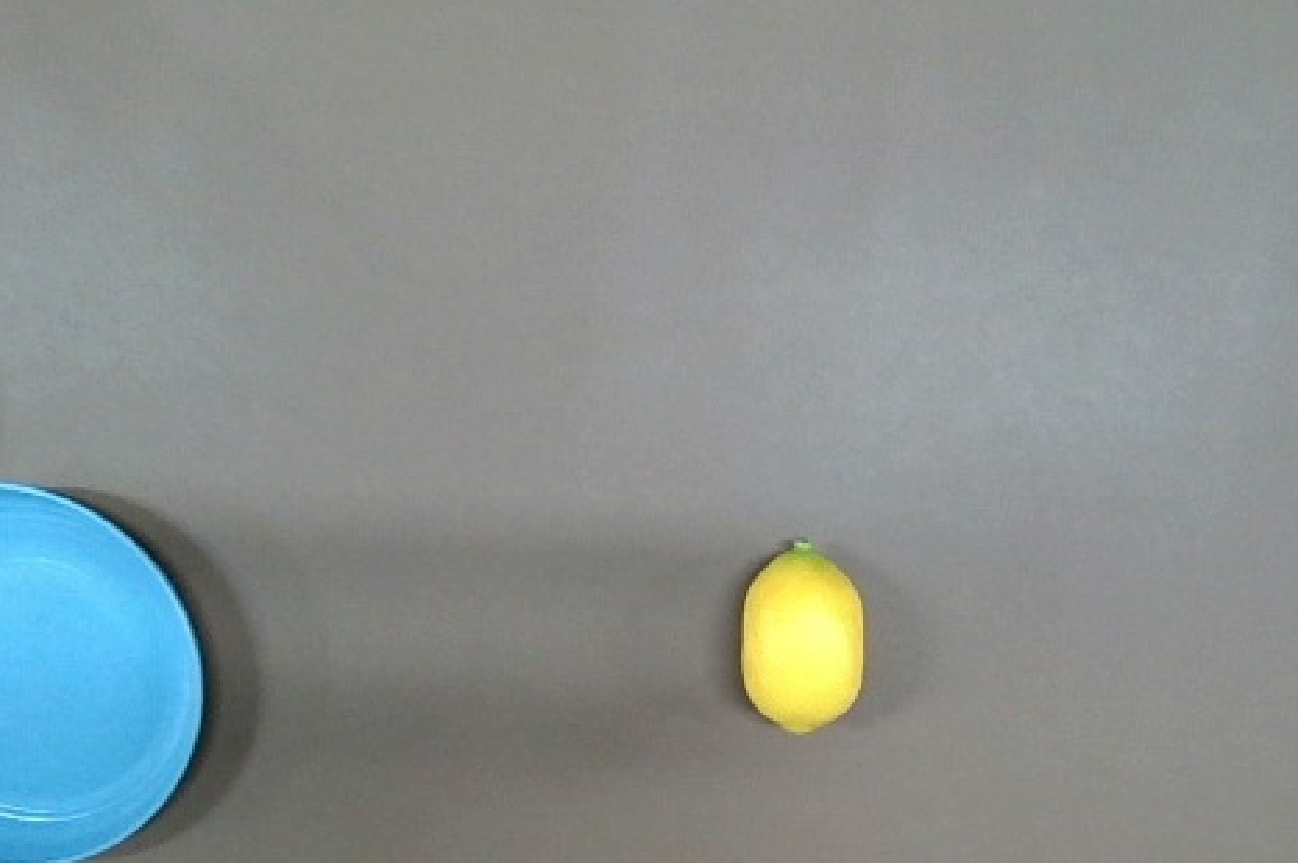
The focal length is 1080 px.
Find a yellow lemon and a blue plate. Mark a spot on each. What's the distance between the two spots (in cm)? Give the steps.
Yellow lemon: at (803, 636), depth ≈ 50.0 cm
Blue plate: at (40, 672), depth ≈ 54.9 cm
Offset across the image ≈ 39.3 cm
Depth offset = 54.9 − 50.0 = 4.9 cm
Straight-line distance = √(offset across the image² + depth offset²) = √(39.3² + 4.9²) = 39.6 cm
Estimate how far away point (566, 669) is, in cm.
56.1
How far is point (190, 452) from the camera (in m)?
0.54
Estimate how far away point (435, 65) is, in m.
0.52
